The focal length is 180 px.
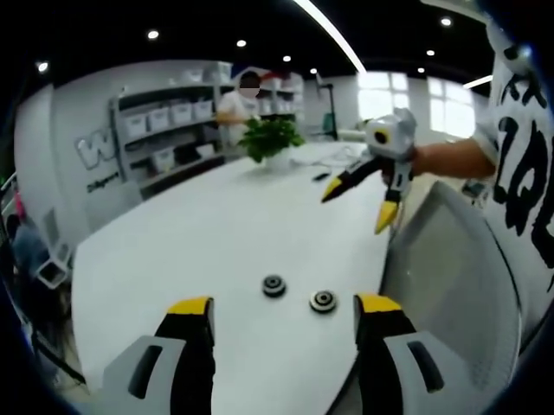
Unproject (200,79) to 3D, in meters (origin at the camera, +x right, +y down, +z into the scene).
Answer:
(-1.108, -1.835, 1.861)

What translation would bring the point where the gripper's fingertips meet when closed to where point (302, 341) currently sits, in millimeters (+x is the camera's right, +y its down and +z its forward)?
(28, 130, 106)

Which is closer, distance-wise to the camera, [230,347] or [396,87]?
[230,347]

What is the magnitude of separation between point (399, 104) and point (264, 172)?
465.7 cm

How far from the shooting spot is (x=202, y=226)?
556mm

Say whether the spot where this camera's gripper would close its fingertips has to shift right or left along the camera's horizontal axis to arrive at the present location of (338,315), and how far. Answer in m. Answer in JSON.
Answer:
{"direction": "right", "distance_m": 0.087}

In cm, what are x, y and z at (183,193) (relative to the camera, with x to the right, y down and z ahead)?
(-53.3, -10.7, 91.1)

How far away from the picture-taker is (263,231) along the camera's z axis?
49.7 centimetres

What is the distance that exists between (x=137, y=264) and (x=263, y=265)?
1.249ft

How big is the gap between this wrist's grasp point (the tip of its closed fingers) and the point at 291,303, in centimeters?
19.7

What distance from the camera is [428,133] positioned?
325.7 centimetres

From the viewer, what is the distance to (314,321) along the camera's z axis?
0.25 m

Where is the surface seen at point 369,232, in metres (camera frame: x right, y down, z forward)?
(0.224, 0.050, 0.432)

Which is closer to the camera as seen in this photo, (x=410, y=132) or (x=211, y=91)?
(x=410, y=132)

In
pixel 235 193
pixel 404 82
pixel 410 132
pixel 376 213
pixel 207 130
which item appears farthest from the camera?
pixel 404 82

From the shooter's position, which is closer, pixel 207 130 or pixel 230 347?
pixel 230 347

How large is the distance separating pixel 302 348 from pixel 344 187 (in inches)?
10.12

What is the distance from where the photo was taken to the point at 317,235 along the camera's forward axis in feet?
1.48

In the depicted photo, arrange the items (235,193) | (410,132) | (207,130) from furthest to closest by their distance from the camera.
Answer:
(207,130)
(235,193)
(410,132)

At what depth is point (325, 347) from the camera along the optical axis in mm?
208

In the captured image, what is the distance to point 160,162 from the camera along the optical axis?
1.91 metres

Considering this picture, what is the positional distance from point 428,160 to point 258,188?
66.9 cm

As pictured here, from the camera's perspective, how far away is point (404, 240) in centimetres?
33.1

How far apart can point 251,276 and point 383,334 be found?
321 mm

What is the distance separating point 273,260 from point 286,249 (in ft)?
0.15

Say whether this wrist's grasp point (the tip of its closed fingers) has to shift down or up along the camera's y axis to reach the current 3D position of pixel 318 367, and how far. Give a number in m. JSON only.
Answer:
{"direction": "down", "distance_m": 0.150}

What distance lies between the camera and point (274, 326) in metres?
0.25
